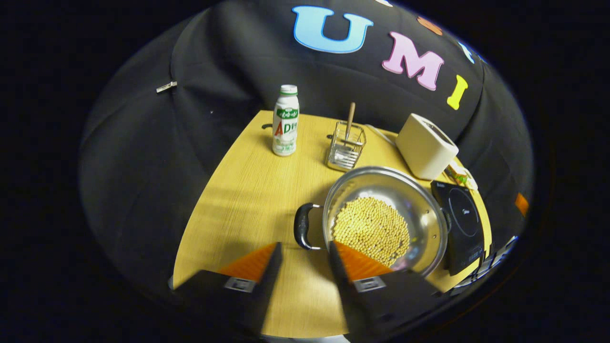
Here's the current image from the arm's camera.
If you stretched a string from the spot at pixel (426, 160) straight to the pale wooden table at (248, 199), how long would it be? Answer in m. It's about 0.52 metres.
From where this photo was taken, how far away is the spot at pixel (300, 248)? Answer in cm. Depth: 23 centimetres.
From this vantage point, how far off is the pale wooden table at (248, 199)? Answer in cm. 28 centimetres, roughly.
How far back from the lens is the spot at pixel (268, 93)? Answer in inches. 22 inches or so.
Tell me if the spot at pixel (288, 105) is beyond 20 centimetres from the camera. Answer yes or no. Yes.
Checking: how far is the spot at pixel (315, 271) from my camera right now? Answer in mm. About 202 millimetres from the camera.
